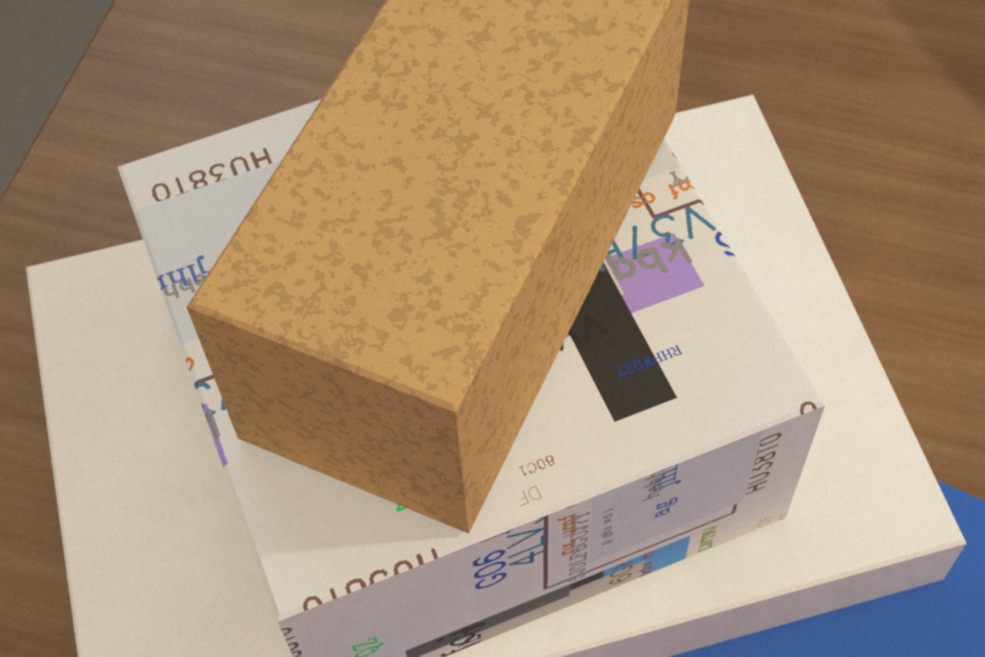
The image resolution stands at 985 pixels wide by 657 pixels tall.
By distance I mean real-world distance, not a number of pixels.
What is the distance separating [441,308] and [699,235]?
0.079m

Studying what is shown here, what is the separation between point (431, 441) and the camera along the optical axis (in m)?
0.229

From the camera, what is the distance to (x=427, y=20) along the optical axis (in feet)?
0.835

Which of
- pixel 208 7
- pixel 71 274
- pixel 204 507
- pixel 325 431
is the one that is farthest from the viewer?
pixel 208 7

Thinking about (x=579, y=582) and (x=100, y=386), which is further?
(x=100, y=386)

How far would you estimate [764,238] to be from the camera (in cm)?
34.8

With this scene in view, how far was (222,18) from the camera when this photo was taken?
0.421 metres

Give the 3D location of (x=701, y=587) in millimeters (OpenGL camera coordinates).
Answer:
(43, -53, -304)

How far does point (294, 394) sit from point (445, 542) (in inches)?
1.56

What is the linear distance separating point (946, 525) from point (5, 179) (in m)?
1.376

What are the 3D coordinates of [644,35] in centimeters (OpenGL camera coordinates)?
(2.6, 5.0, -25.1)

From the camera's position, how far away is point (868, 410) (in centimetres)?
32.4

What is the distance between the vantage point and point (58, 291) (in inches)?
13.62

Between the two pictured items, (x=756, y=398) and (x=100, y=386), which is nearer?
(x=756, y=398)

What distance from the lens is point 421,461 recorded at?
237mm

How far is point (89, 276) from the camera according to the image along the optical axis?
348 millimetres

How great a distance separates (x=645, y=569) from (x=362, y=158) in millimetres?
112

